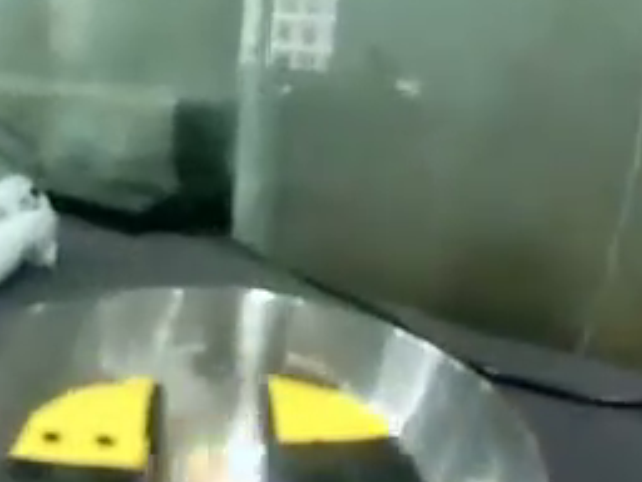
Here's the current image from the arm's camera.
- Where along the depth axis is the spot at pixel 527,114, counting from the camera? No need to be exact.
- around 41 centimetres
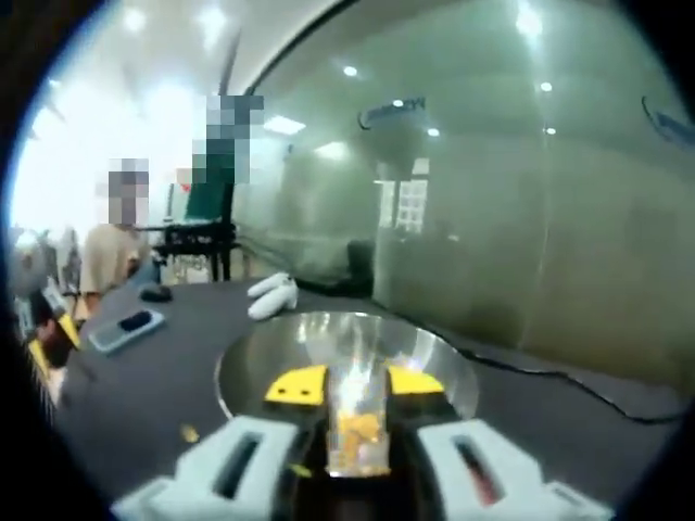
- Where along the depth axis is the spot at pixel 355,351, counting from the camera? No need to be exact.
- around 23 centimetres
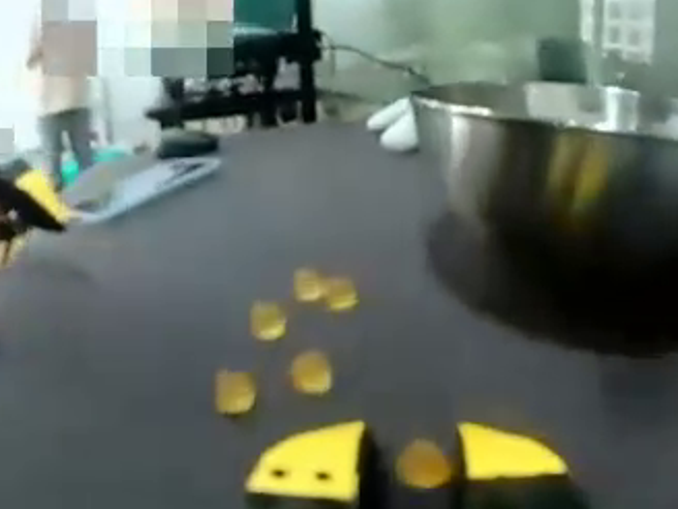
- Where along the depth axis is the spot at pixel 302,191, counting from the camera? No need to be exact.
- around 36 centimetres
